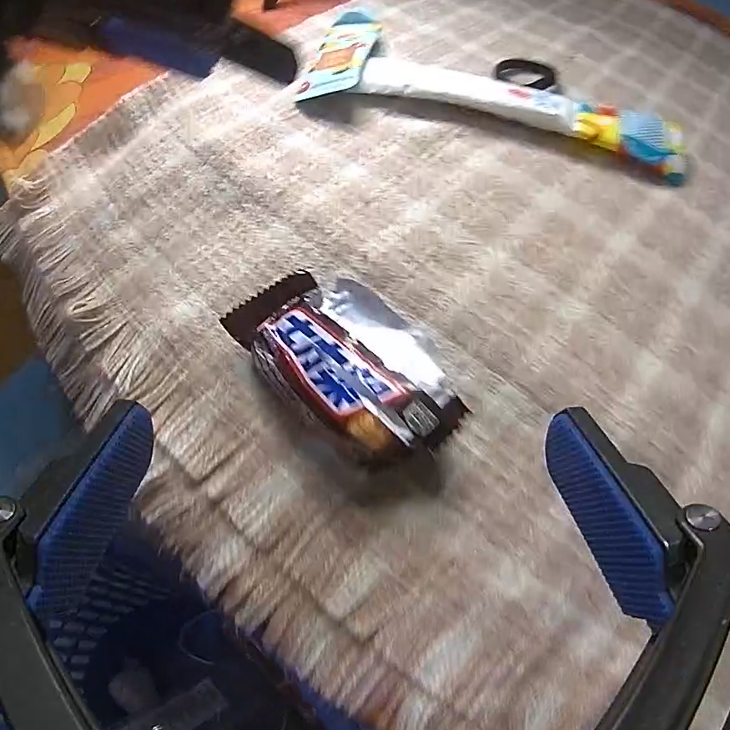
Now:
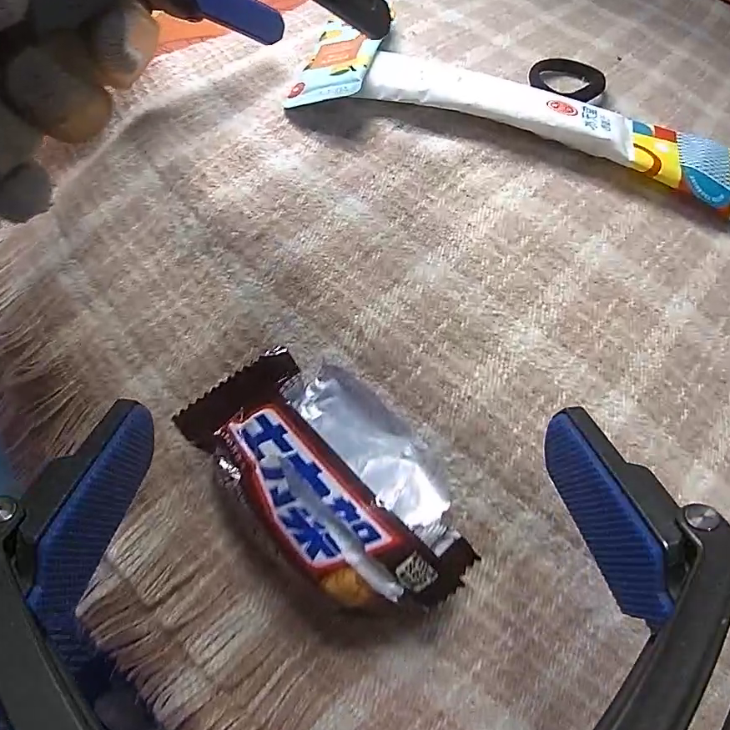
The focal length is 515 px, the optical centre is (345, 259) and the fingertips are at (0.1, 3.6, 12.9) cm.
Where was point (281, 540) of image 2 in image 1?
[312, 397]
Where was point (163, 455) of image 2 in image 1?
[208, 358]
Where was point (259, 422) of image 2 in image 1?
[289, 320]
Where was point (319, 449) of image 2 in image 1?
[338, 333]
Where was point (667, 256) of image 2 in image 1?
[610, 202]
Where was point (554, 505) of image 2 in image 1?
[528, 381]
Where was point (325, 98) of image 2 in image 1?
[328, 91]
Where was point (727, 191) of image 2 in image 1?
[660, 153]
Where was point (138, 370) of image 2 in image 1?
[185, 297]
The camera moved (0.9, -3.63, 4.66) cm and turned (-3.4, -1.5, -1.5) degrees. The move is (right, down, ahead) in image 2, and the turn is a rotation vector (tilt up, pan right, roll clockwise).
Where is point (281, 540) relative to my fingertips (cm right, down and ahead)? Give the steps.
Match in image 1: (312, 397)
Lens distortion: too large to triangulate
Depth by eye ~ 11.6 cm
Right of the camera ~ -1.6 cm
Down from the camera ~ 7.1 cm
From the fingertips = (right, down, depth) - fingertips = (-1.6, 7.1, 11.6) - (0.1, 3.6, 12.9) = (-1.7, 3.5, -1.3) cm
Between the fingers? no
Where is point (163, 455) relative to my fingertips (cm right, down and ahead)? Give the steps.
Match in image 1: (208, 358)
Lens distortion: too large to triangulate
Depth by eye ~ 14.5 cm
Right of the camera ~ -5.6 cm
Down from the camera ~ 6.1 cm
From the fingertips = (right, down, depth) - fingertips = (-5.6, 6.1, 14.5) - (0.1, 3.6, 12.9) = (-5.7, 2.5, 1.6) cm
Between the fingers? no
